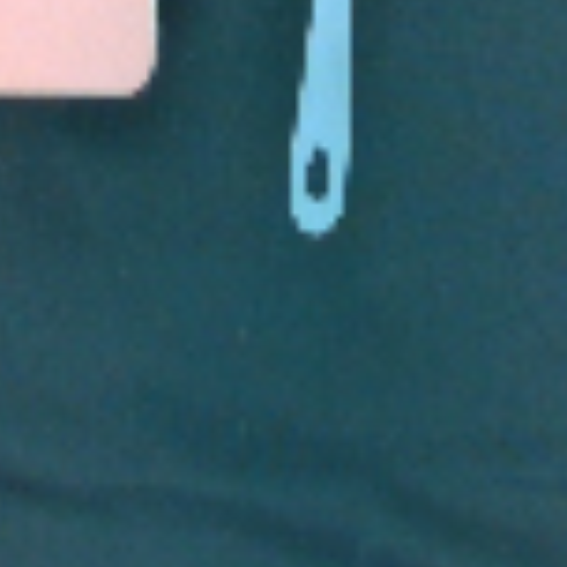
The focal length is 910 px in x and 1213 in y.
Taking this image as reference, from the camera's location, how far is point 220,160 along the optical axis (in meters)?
0.306

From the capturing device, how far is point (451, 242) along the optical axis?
0.317 metres

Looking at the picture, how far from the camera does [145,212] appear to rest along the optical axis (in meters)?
0.312

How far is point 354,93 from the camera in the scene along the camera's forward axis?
0.300 m

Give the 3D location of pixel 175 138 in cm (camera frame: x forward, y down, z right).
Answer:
(30.4, -3.6, -3.6)

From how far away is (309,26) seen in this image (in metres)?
0.292

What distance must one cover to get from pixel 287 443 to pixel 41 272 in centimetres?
10.1

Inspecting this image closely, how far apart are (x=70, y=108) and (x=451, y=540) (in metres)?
0.189

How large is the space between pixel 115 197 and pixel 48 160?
24mm

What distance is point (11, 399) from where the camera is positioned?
0.333 metres

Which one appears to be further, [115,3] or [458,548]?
[458,548]

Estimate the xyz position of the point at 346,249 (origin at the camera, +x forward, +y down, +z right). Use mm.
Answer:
(317, -9, 22)

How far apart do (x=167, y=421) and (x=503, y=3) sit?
0.161 meters

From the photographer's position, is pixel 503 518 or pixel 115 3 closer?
pixel 115 3

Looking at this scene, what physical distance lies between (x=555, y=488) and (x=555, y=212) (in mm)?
86

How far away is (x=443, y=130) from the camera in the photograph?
1.000 feet

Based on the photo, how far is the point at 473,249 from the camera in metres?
0.319

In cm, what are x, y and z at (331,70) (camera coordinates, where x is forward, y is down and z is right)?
(28.2, -4.9, 1.5)

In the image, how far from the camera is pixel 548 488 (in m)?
0.350

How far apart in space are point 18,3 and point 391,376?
161 mm
